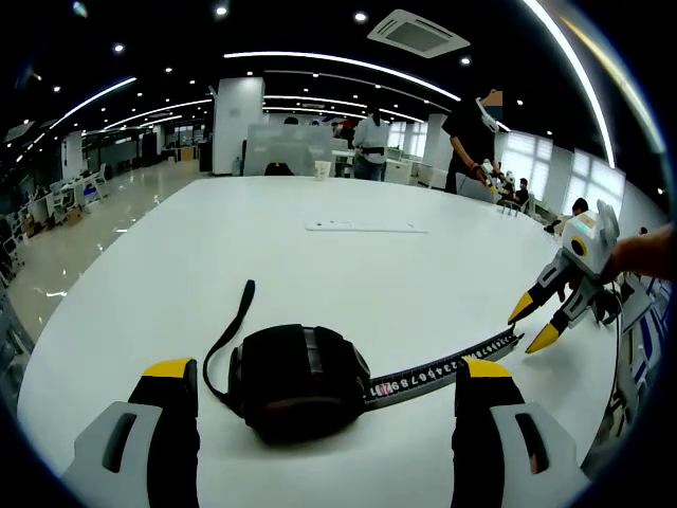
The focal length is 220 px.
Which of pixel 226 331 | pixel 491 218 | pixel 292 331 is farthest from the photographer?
pixel 491 218

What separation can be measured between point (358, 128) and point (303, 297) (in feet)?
9.002

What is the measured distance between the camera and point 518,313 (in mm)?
185

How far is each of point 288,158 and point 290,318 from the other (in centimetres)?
98.1

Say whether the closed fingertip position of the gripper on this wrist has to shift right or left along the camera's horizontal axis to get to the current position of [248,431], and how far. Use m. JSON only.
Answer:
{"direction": "left", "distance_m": 0.071}

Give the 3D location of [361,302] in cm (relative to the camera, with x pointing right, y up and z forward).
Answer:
(3.5, -5.5, 28.1)

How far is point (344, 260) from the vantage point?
0.367 meters

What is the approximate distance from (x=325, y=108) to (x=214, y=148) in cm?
292.7

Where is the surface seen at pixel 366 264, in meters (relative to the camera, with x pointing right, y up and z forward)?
(0.053, -0.008, 0.364)

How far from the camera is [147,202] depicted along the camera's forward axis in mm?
2453

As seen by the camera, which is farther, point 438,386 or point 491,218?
point 491,218

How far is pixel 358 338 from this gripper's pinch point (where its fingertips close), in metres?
0.119

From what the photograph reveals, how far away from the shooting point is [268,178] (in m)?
0.920

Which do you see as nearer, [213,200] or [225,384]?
[225,384]

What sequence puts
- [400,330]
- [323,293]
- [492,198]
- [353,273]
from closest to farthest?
[400,330] < [323,293] < [353,273] < [492,198]

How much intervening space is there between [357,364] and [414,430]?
101mm

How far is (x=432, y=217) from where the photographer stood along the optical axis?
2.184 ft

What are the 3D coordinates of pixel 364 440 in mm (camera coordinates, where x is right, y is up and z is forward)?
(24, -142, 131)

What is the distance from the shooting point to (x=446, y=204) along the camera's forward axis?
89.6cm

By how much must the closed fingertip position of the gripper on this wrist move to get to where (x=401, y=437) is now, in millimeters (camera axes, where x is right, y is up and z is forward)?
(51, -86, 17)

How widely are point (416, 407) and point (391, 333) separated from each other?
9.4cm

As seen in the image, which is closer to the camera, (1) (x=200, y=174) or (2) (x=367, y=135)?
(2) (x=367, y=135)

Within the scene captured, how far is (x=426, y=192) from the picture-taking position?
3.561 ft

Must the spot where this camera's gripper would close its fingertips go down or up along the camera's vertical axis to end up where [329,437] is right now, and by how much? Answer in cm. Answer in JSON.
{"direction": "down", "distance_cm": 7.9}

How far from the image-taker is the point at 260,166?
99.6 centimetres

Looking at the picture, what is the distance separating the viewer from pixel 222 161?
3703 millimetres

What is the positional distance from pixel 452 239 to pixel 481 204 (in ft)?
2.935
